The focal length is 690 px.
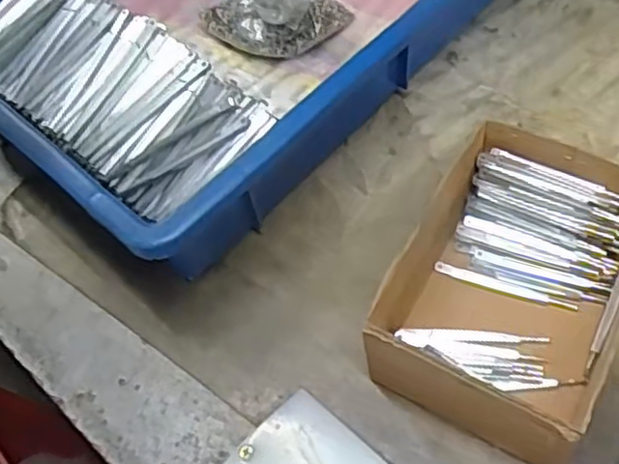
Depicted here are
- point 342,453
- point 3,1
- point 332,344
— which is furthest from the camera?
point 3,1

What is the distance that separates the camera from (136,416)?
0.395 meters

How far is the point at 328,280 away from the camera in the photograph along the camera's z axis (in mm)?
427

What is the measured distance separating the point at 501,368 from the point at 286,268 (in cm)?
14.2

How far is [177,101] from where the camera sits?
0.409m

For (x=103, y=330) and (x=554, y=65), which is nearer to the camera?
(x=103, y=330)

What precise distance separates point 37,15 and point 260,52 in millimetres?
147

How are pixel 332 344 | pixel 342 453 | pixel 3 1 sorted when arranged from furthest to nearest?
pixel 3 1
pixel 332 344
pixel 342 453

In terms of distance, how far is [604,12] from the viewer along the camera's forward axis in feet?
1.658

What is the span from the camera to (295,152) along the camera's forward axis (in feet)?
1.351

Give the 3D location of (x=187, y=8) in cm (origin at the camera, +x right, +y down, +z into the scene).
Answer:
(-9.7, -17.9, 54.8)

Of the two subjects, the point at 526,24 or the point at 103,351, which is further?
the point at 526,24

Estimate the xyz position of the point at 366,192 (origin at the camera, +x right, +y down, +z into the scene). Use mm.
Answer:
(38, -26, 452)

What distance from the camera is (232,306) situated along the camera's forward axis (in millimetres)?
424

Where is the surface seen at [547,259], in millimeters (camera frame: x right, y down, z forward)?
(140, 16, 399)

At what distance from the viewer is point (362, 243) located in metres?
0.434

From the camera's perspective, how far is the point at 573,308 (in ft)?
1.281

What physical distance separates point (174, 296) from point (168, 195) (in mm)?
65

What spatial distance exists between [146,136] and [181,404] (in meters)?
0.152

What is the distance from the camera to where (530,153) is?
384 millimetres

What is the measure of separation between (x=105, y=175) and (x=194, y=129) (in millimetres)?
57

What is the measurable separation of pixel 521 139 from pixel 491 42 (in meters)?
0.149

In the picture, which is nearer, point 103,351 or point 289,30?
point 103,351
